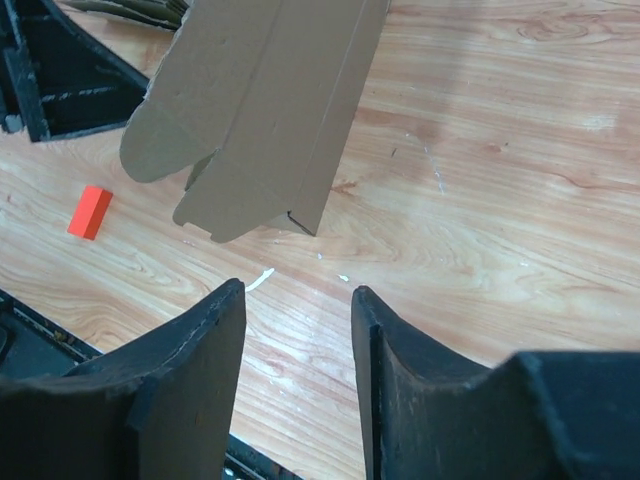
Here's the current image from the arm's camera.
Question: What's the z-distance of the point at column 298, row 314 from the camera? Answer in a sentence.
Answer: As far as I can tell, the point at column 298, row 314 is 32.0 centimeters from the camera.

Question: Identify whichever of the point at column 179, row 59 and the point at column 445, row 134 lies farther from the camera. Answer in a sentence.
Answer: Between the point at column 179, row 59 and the point at column 445, row 134, the more distant from the lens is the point at column 445, row 134.

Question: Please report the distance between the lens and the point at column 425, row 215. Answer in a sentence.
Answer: Looking through the camera, the point at column 425, row 215 is about 30.8 centimeters away.

